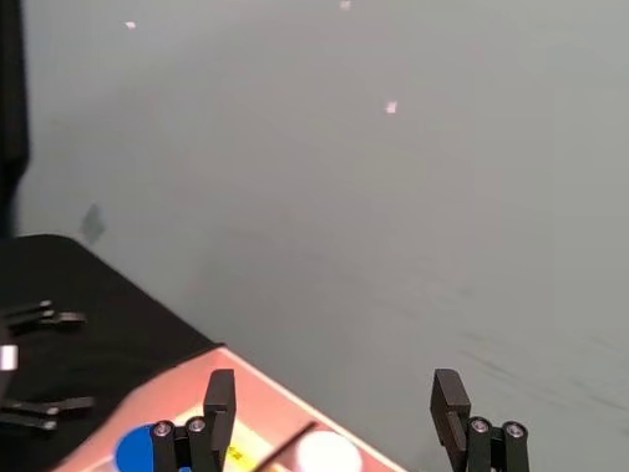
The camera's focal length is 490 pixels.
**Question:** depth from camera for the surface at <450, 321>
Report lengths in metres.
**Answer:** 0.473

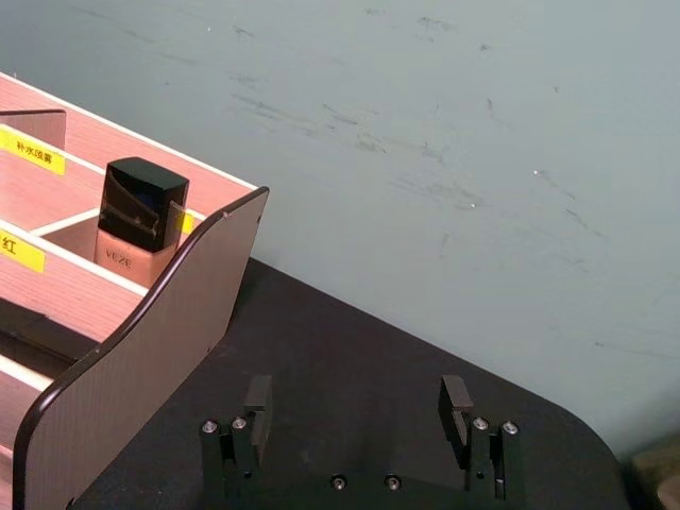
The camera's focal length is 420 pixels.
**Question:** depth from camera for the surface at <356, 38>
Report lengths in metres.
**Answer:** 0.385

